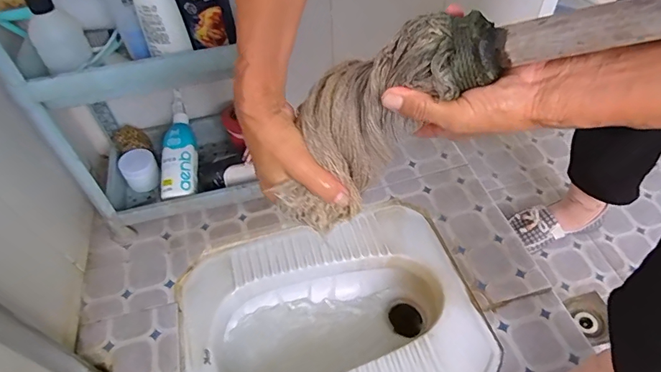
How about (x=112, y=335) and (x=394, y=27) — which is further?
(x=394, y=27)

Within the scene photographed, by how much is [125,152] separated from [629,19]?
2.909 feet

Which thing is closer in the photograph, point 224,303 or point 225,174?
point 224,303

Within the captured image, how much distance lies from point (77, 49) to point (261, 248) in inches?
17.71

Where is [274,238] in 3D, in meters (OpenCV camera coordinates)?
(-0.110, 0.103, 0.837)

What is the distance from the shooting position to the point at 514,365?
25.77 inches

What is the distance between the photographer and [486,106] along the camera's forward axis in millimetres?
315

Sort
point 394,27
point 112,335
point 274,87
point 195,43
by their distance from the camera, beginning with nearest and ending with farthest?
point 274,87
point 195,43
point 112,335
point 394,27

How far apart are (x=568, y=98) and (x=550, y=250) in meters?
0.703

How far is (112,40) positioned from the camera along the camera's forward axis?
2.225ft

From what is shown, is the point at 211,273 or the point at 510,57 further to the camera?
the point at 211,273

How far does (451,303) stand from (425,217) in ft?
0.602

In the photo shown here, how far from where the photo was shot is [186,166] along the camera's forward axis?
85.1 centimetres

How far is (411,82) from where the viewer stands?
324mm

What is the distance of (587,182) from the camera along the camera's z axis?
81.5 centimetres

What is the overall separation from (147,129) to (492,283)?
0.775 meters

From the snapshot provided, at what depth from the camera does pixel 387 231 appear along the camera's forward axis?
82.8cm

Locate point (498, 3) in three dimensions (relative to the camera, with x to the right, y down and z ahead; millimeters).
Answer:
(382, -413, 971)

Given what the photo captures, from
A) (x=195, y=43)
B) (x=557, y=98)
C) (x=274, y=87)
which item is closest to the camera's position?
(x=557, y=98)

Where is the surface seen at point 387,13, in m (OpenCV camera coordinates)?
(0.121, -0.367, 0.911)

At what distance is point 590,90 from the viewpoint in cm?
29.0

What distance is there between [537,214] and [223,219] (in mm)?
647

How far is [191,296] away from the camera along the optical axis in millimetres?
776
